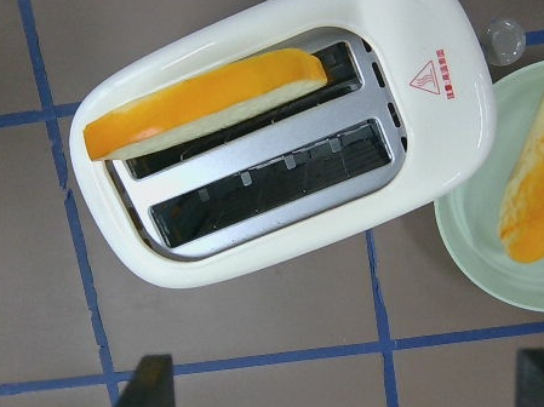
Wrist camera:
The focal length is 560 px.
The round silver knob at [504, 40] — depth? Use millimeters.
295 millimeters

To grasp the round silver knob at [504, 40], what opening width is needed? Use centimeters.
2.1 centimeters

